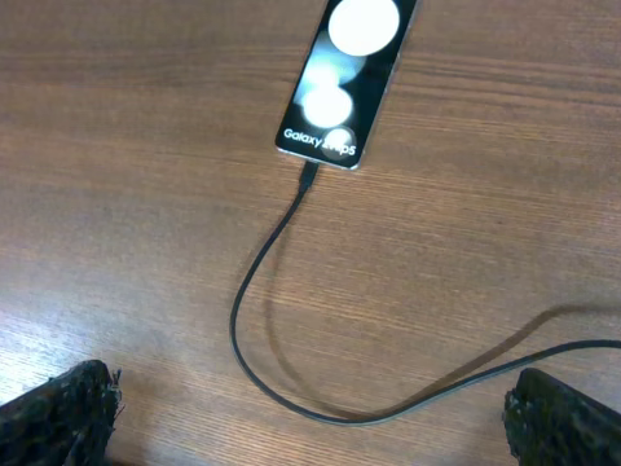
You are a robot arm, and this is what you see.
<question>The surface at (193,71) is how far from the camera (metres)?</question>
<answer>About 0.371 metres.</answer>
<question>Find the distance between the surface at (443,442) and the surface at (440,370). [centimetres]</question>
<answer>About 4.5 centimetres.</answer>
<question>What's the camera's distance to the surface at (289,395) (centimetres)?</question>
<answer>About 30.1 centimetres.</answer>
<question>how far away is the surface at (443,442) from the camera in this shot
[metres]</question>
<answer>About 0.273 metres.</answer>
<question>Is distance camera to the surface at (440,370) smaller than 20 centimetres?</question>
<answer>No.</answer>
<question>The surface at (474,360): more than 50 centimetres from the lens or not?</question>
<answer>No.</answer>
